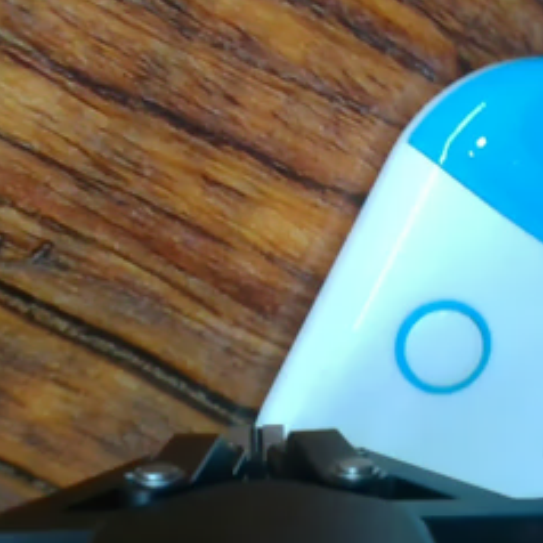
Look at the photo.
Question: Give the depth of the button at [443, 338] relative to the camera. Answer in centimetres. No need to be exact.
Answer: About 27 centimetres

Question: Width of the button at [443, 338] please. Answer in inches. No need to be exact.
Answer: About 1 inch

